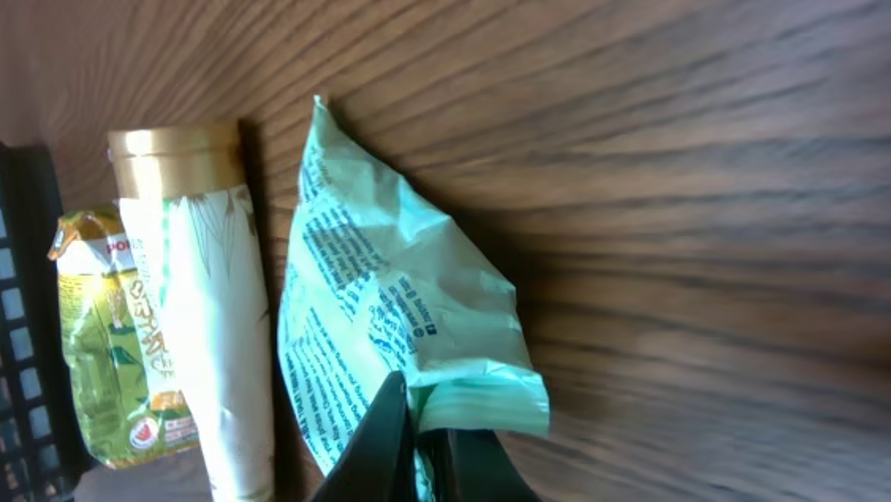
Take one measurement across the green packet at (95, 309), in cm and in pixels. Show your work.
Actual span ~ 13.0 cm
Edge pixels: (63, 218), (149, 459)
Span in the image = sqrt((149 - 63)**2 + (459 - 218)**2) = 256 px
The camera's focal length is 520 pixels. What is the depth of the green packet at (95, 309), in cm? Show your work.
Distance = focal length * actual span / span in the image = 520 * 13.0 / 256 = 26.4 cm
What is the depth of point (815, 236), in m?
0.087
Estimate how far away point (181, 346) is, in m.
0.197
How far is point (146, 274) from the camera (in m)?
0.197
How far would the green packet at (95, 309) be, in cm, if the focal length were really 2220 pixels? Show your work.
Distance = focal length * actual span / span in the image = 2220 * 13.0 / 256 = 112.7 cm
